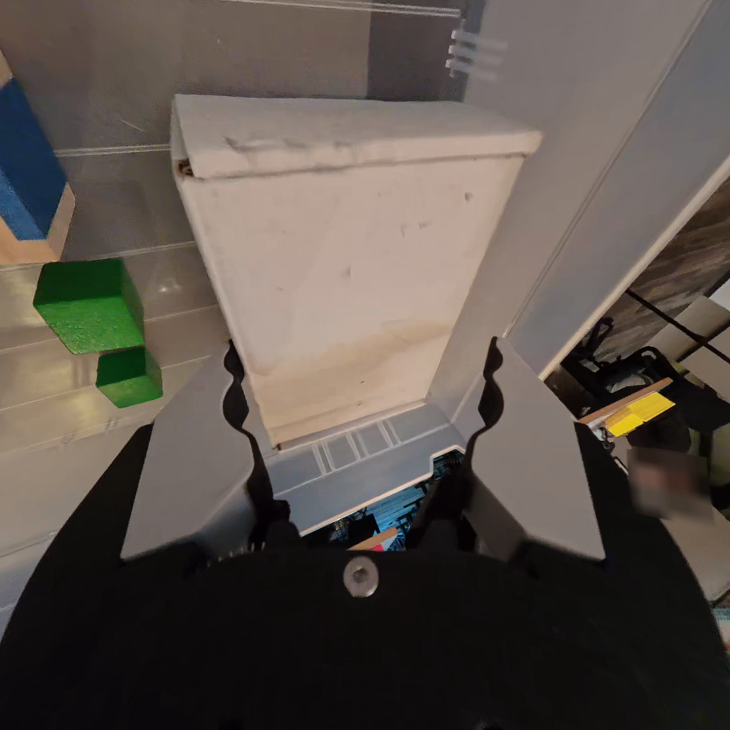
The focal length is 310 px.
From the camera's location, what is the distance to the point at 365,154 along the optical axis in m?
0.082

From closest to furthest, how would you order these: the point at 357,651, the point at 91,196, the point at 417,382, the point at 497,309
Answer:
the point at 357,651, the point at 91,196, the point at 497,309, the point at 417,382

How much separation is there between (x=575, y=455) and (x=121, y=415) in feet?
0.746

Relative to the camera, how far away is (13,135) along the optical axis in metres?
0.075

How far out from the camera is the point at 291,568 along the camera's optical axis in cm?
5.0

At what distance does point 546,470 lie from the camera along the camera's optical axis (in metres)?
0.072

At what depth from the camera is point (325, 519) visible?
0.175 meters

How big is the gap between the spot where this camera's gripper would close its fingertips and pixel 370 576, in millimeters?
113

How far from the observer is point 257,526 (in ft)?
0.244

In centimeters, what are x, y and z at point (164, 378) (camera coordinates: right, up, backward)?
(-11.6, -0.8, -17.7)

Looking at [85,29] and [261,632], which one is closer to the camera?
[261,632]

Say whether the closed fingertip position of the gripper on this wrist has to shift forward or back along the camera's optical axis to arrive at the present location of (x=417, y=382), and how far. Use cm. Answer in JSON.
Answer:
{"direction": "forward", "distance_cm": 4.3}

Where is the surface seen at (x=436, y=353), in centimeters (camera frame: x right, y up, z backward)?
(4.2, 0.7, -17.7)

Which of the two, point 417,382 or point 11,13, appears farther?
point 417,382

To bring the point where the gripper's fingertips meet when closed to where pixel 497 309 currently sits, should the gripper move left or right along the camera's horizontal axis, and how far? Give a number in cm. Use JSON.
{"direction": "right", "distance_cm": 6.1}

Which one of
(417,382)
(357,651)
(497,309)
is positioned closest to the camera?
(357,651)

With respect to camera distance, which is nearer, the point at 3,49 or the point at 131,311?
the point at 3,49

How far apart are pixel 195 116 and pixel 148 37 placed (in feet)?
0.102

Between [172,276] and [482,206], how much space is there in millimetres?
133

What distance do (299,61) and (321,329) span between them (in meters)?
0.090

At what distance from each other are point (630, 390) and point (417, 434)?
2127 millimetres

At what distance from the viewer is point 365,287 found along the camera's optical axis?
0.383ft

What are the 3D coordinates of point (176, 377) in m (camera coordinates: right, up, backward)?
(-0.110, -0.007, -0.180)

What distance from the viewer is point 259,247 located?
3.50 inches

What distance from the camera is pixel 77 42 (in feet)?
0.271

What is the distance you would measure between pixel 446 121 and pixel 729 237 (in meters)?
3.816

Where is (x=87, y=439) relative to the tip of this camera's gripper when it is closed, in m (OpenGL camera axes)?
(-0.169, -0.060, -0.034)
